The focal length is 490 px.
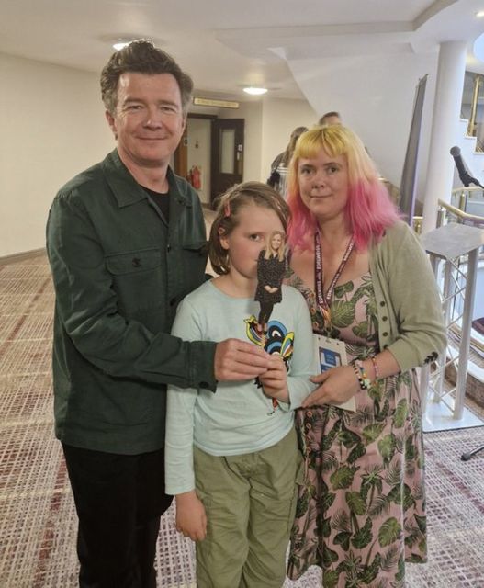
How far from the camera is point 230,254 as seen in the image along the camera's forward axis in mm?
1036

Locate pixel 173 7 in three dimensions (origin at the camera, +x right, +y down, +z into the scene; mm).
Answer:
(-535, -2224, 3781)

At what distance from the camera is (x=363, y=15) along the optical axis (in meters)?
3.99

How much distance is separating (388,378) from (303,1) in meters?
3.35

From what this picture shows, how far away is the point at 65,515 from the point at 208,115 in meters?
10.9

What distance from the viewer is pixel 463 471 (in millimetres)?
2332

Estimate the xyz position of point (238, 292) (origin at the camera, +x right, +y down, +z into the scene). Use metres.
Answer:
(-0.01, 0.00, 1.06)

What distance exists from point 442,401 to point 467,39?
3.44 meters

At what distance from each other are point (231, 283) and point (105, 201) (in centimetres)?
32

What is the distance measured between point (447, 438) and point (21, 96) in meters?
6.19

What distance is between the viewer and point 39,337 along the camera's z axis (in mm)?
3898

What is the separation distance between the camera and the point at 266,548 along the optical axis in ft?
3.83

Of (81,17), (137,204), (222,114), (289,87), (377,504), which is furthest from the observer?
(222,114)

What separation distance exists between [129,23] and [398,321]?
4207 mm

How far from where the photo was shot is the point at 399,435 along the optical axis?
4.12 ft

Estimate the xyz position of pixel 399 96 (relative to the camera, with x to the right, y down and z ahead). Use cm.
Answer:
(199, -249, 612)

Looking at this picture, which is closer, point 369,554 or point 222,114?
point 369,554

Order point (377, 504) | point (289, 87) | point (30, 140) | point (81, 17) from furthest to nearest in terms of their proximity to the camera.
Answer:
point (289, 87), point (30, 140), point (81, 17), point (377, 504)

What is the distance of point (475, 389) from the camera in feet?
10.2

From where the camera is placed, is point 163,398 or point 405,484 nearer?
point 163,398

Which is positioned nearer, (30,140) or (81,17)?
(81,17)

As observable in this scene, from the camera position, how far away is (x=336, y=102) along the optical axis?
21.4 ft

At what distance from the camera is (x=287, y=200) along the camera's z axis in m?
1.32
